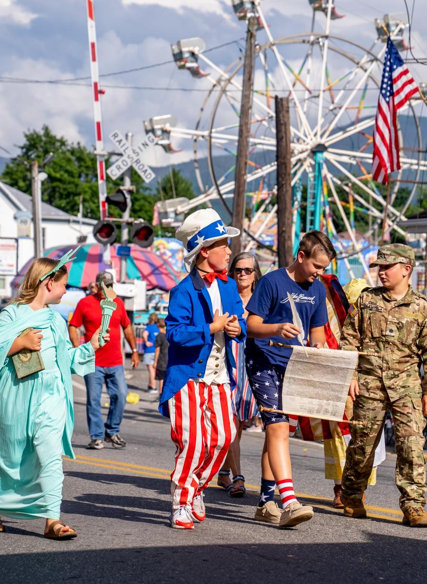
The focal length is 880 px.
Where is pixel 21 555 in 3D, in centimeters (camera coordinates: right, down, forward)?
(-103, 142, 472)

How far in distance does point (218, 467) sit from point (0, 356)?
152 centimetres

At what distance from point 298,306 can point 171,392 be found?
1121 mm

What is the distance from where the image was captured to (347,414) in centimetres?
648

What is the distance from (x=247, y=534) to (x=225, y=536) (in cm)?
16

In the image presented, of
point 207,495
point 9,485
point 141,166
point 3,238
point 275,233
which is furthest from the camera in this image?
point 275,233

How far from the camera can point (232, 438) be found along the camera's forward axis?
550cm

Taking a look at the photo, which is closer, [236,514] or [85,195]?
[236,514]

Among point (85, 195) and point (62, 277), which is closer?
point (62, 277)

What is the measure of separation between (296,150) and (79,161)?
174 feet

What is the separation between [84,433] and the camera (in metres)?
12.0

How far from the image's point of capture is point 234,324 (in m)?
5.32

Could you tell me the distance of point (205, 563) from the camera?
14.9ft

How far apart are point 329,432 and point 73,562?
2.33 meters

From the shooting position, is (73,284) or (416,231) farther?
(73,284)

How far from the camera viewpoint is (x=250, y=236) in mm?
25359

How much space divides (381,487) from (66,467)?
309 centimetres

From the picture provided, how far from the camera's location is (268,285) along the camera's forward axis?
19.3 ft

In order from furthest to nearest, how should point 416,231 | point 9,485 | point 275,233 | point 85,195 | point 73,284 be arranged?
point 85,195 > point 275,233 > point 73,284 > point 416,231 > point 9,485

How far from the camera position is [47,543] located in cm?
501

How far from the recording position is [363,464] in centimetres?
590

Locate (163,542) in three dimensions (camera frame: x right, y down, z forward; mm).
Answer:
(-283, 1432, 5016)

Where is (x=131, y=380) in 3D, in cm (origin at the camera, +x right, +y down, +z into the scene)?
(-225, 241, 2402)
